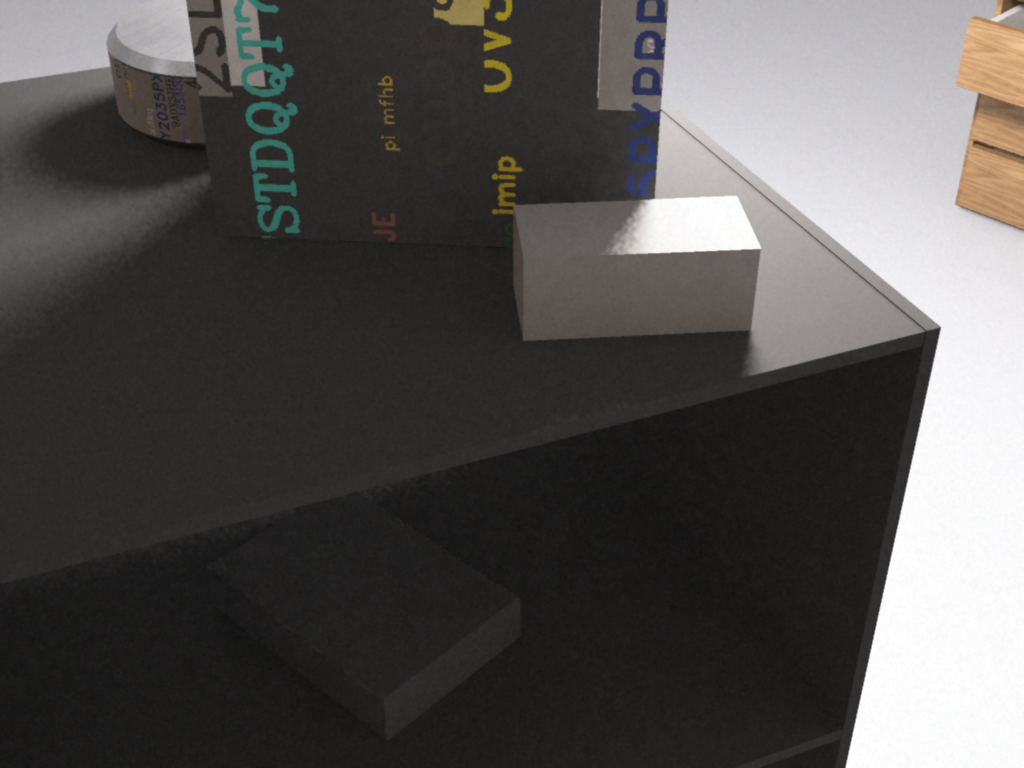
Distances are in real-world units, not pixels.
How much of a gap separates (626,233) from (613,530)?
233mm

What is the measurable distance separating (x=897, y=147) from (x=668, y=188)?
53.11 inches

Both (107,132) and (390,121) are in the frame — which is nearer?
(390,121)

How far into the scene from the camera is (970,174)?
62.51 inches

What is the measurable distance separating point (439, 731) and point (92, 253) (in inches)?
8.52

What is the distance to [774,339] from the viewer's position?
418mm

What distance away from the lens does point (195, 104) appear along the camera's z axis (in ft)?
1.659

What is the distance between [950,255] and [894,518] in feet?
3.750

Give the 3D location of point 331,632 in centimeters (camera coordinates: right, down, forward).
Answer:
(-6.9, 9.5, 53.6)

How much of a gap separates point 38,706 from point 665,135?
32.5 cm

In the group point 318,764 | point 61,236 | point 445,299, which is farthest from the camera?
point 318,764

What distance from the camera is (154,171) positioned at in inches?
19.96

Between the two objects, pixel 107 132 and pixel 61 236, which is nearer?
pixel 61 236

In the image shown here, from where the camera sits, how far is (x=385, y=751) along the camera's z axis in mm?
517

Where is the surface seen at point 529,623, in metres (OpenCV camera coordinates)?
(0.007, 0.098, 0.571)

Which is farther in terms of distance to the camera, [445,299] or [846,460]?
[846,460]

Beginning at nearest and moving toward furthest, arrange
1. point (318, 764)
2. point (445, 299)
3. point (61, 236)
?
point (445, 299) < point (61, 236) < point (318, 764)

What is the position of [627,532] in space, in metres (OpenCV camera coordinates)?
(0.051, 0.066, 0.617)

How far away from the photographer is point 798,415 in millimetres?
504

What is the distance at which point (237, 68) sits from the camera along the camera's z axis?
43.2 centimetres

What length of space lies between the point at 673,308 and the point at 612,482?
24.0cm

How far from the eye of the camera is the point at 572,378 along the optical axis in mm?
402

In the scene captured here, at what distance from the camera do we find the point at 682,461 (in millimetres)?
606
